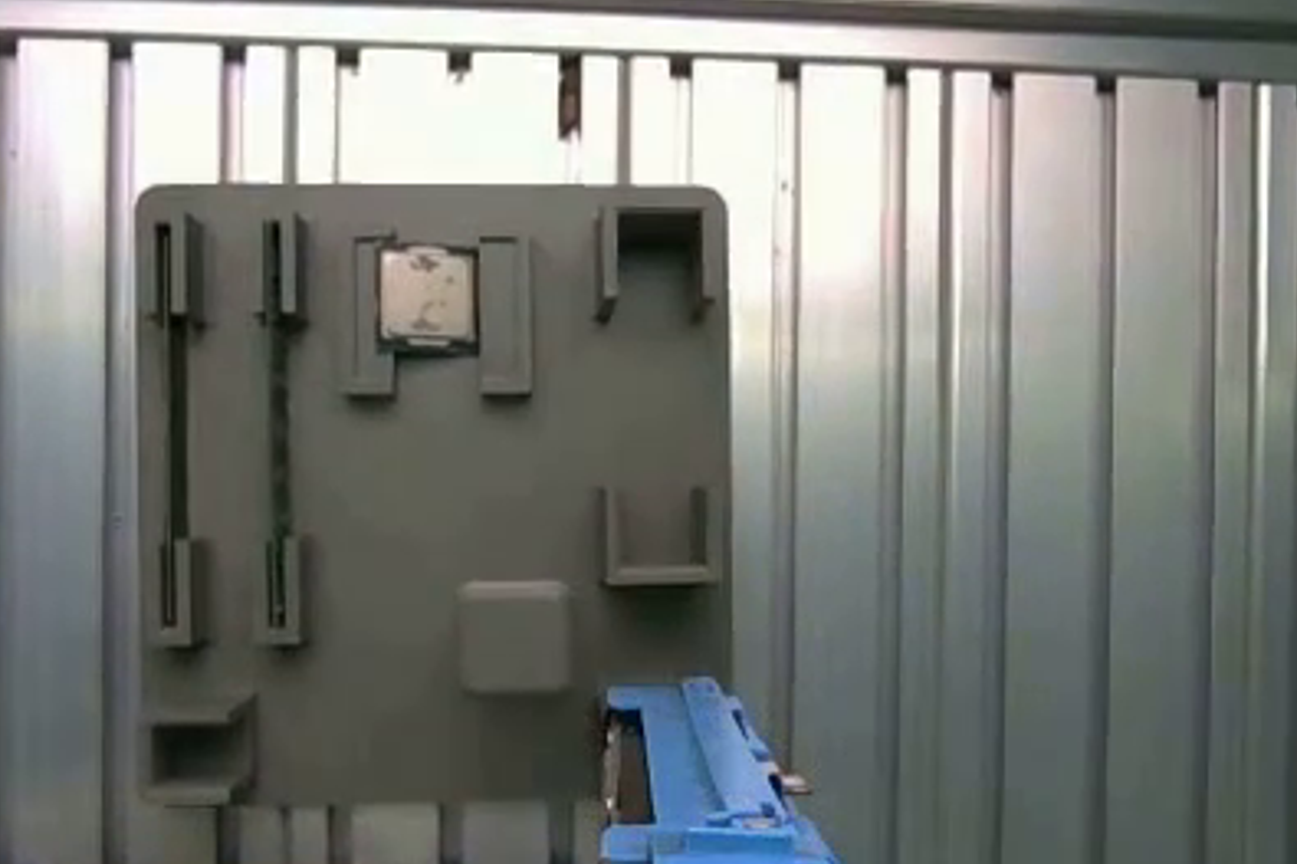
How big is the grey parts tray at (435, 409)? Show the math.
Real size ≈ 21.4 cm
Edge pixels: (433, 188), (433, 799)
Size in pixels = 799 − 188 = 611 px
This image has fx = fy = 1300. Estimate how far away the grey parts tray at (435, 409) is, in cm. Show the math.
Depth = focal length × real size ÷ size in pixels = 1300 × 21.4 ÷ 611 = 45.5 cm
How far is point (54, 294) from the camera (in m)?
0.452
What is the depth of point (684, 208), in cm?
43.0
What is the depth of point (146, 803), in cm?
41.5
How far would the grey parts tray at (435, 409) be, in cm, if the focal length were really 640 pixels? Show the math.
Depth = focal length × real size ÷ size in pixels = 640 × 21.4 ÷ 611 = 22.4 cm
